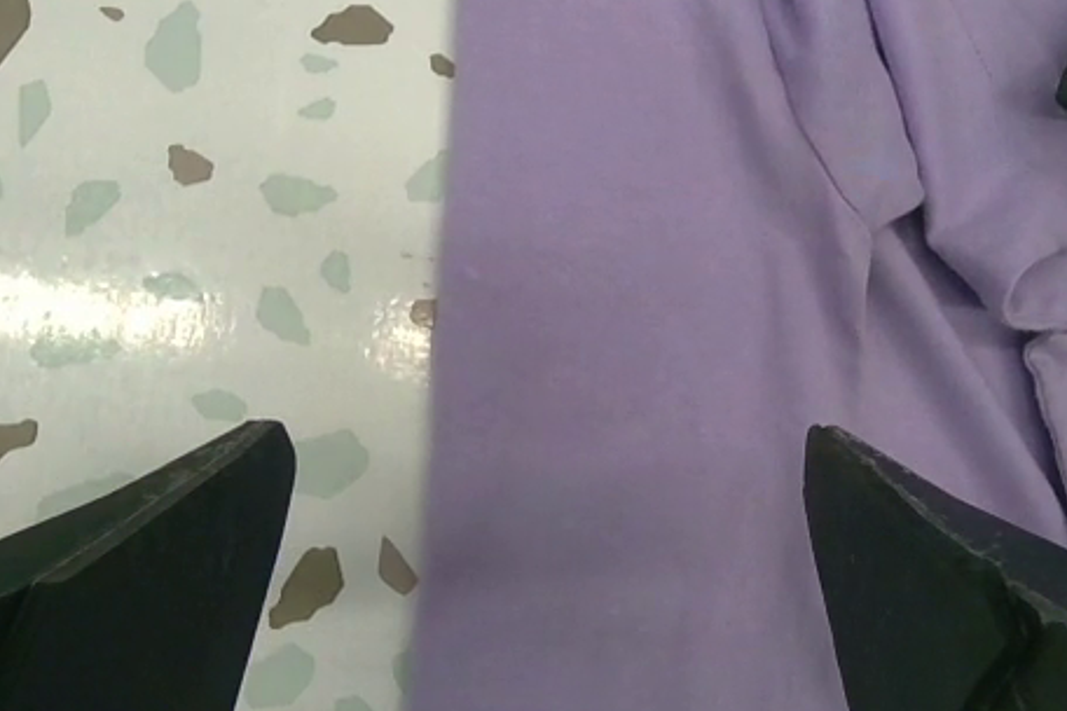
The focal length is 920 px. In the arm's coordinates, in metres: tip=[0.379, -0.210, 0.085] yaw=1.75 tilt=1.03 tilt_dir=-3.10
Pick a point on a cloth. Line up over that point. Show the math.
Cloth: pixel (775, 188)
Spot straight below the gripper: (492, 454)
Offset right in the image ≈ 0.074 m
Offset up in the image ≈ 0.070 m
Image right, in the arm's axes = (cos(yaw), sin(yaw)) = (cos(1.75), sin(1.75)) = (-0.178, 0.984)
Image up, in the arm's axes = (-sin(yaw), cos(yaw)) = (-0.984, -0.178)
Move = offset right × image right + offset up × image up = 0.074 × (-0.178, 0.984) + 0.070 × (-0.984, -0.178) = (-0.082, 0.060) m
Goal = tip + move = (0.379, -0.210) + (-0.082, 0.060) = (0.297, -0.150) m
Length of the move = √((-0.082)² + 0.060²) = 0.102 m
Lined up before moving (within 0.02 m)? 0.102 ≥ 0.02, so no
